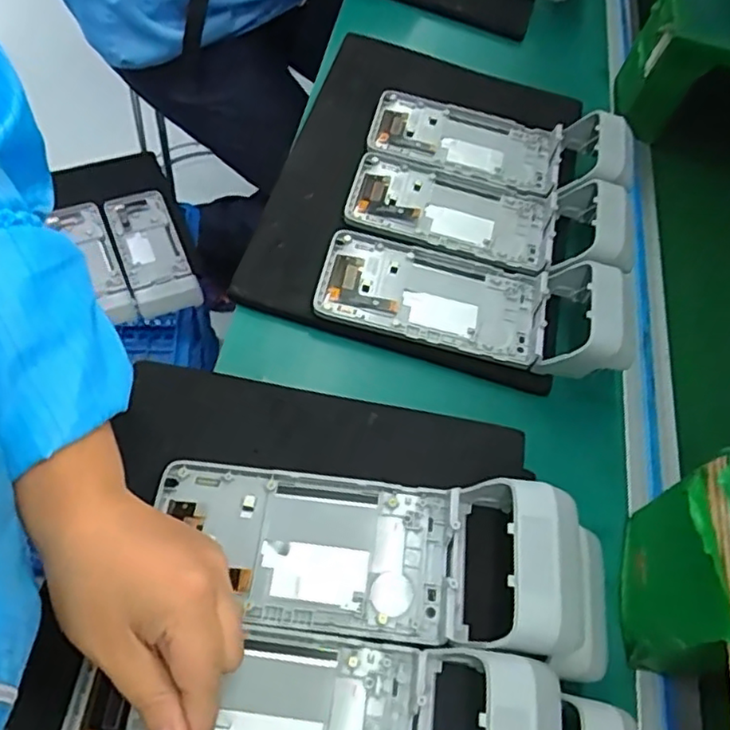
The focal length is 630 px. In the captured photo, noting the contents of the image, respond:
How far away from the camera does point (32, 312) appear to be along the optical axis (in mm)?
273

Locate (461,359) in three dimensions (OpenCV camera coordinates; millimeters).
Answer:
(70, -4, 452)

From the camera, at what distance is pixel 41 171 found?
0.34 metres

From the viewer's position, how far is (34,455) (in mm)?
261

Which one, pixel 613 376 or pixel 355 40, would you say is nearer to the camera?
pixel 613 376

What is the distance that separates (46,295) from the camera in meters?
0.28

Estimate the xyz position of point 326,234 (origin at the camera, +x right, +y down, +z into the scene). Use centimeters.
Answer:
(-3.0, -10.0, 48.1)

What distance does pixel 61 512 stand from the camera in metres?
0.26

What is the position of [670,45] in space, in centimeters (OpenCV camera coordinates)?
(26.4, -27.7, 54.4)

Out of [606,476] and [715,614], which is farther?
[606,476]

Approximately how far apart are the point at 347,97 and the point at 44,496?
47.8 centimetres

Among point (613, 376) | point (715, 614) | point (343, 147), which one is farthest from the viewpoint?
point (343, 147)

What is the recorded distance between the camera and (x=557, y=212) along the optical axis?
0.52m

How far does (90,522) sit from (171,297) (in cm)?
58.3

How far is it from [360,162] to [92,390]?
0.32 meters

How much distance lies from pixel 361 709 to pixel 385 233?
12.80 inches

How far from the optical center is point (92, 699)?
30.2cm

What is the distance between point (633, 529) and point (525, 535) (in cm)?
14.6

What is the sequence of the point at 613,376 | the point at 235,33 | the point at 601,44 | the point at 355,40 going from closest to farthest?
the point at 613,376
the point at 355,40
the point at 601,44
the point at 235,33

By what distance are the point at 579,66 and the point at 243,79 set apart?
467mm

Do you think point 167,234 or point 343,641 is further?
point 167,234

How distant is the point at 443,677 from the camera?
0.32 metres

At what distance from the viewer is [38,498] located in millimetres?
259
